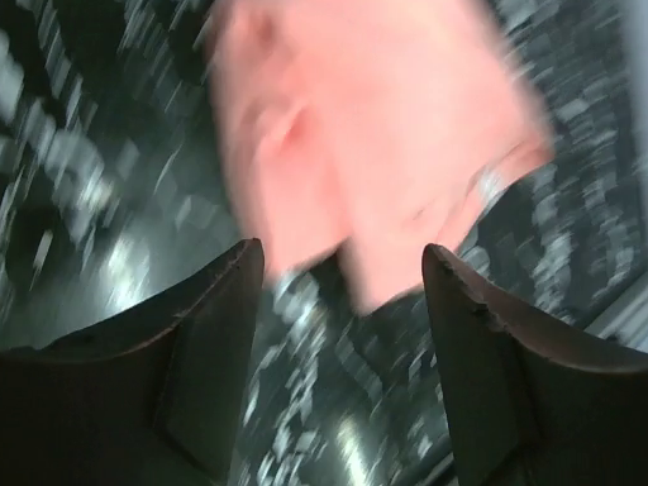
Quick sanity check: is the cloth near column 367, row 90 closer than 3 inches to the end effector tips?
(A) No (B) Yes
(A)
